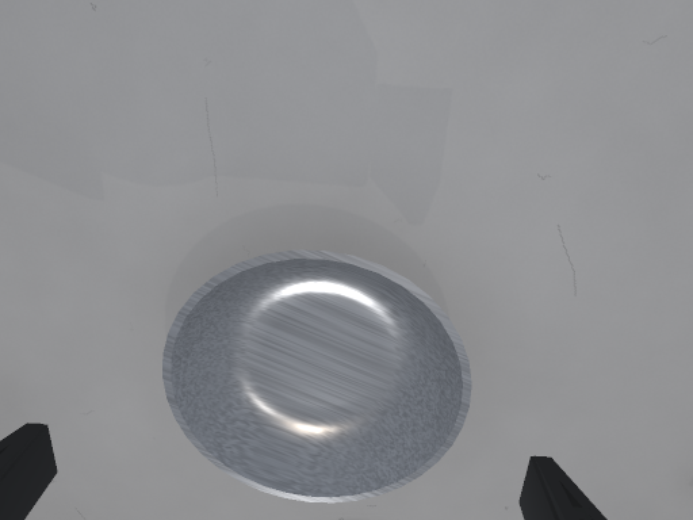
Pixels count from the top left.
- Now determine: the spot at pixel (145,62) or the spot at pixel (352,312), which is farther from the camera?
- Checking the spot at pixel (145,62) against the spot at pixel (352,312), the farther from the camera turns out to be the spot at pixel (352,312).
- How far off is the spot at pixel (496,125) from whoever took this picture? No need to be exact.
- The depth of the spot at pixel (496,125) is 17cm.
- What depth does the camera see the bowl near (317,375) at? No need to be exact.
- As far as I can tell, the bowl near (317,375) is 21cm from the camera.
- Less than 40cm from the camera: is that where the spot at pixel (464,340) is?
- yes
